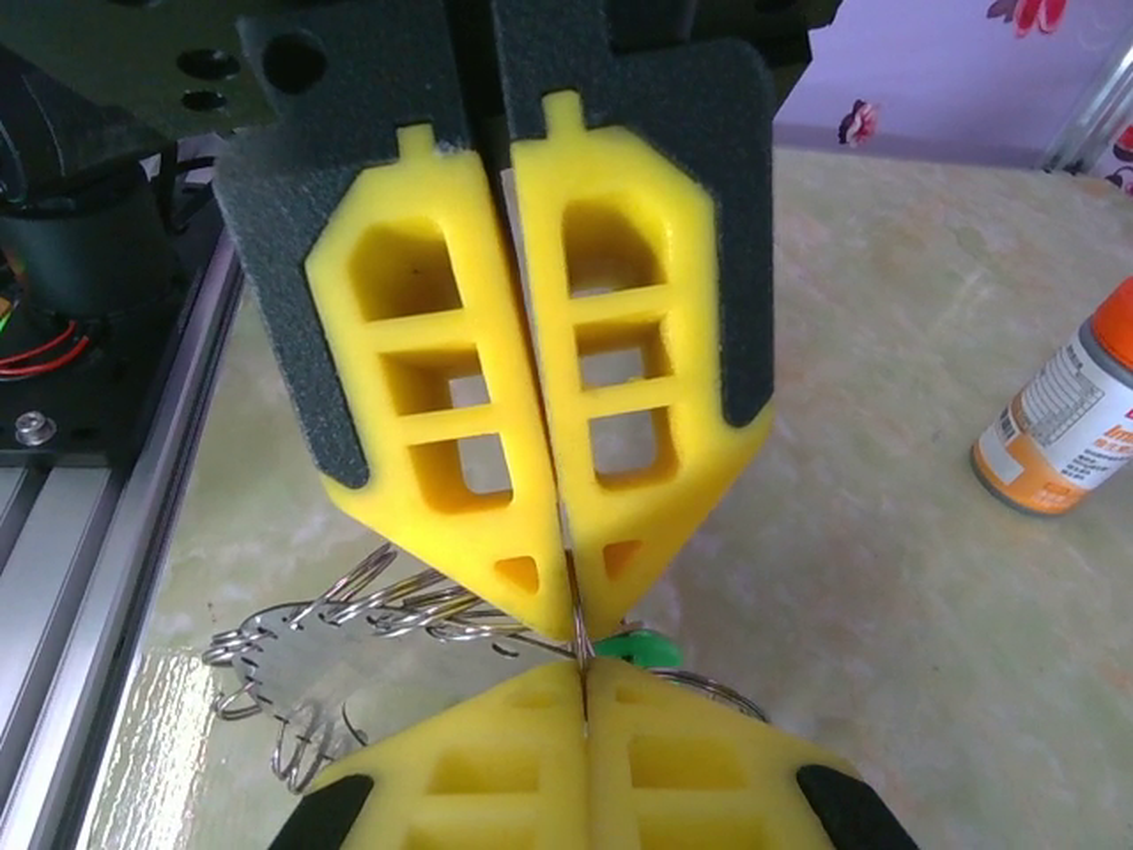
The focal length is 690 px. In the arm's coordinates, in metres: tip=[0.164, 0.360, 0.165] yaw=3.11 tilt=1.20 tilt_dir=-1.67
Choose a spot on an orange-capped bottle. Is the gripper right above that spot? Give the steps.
Orange-capped bottle: at (1059, 438)
Going straight down, the gripper lands at: (584, 696)
Gap right in the picture ≈ 0.233 m
Gap up in the picture ≈ 0.164 m
Picture right, in the arm's axes = (cos(yaw), sin(yaw)) = (cos(3.11), sin(3.11)) = (-1.000, 0.032)
Picture up, in the arm's axes = (-sin(yaw), cos(yaw)) = (-0.032, -1.000)
Move = gap right × picture right + gap up × picture up = 0.233 × (-1.000, 0.032) + 0.164 × (-0.032, -1.000) = (-0.238, -0.157) m
New position = tip + move = (0.164, 0.360) + (-0.238, -0.157) = (-0.074, 0.203) m
Length of the move = √((-0.238)² + (-0.157)²) = 0.285 m
Lined up (within 0.02 m)? 0.285 ≥ 0.02, so no
